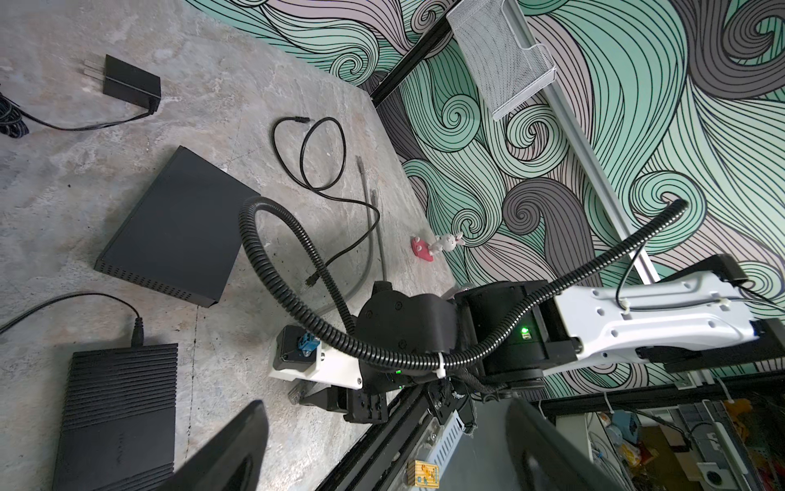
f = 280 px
Sweeping your eyes across from the right edge, would the black power lead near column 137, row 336 be seen before or after the midpoint?
(A) before
(B) after
=> B
Hit the plug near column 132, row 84 from its right side, as seen in the image: would it move toward the picture's middle?
(A) no
(B) yes
=> A
